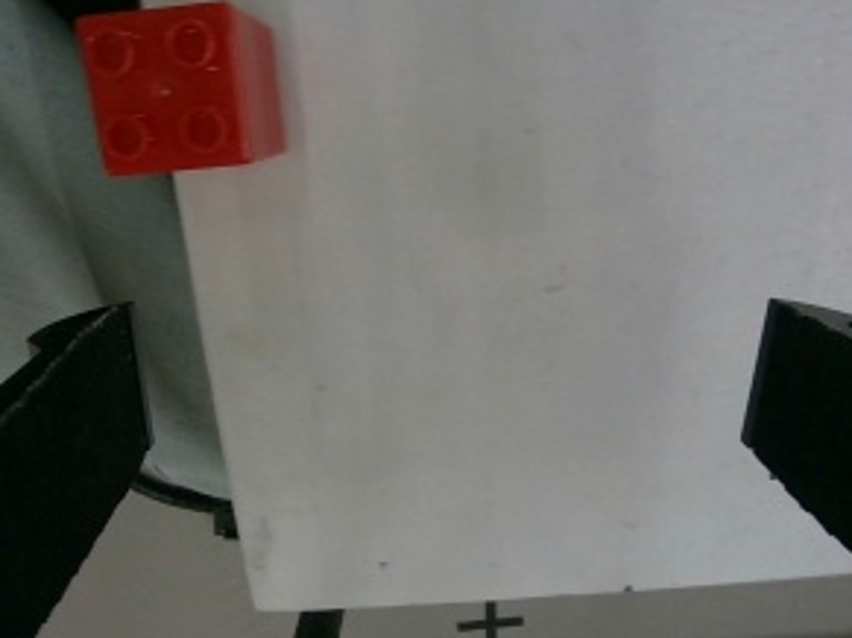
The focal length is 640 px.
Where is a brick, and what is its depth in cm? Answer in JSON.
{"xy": [182, 89], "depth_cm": 12.5}
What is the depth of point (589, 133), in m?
0.16
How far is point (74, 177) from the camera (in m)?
0.25
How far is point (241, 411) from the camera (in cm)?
18.2
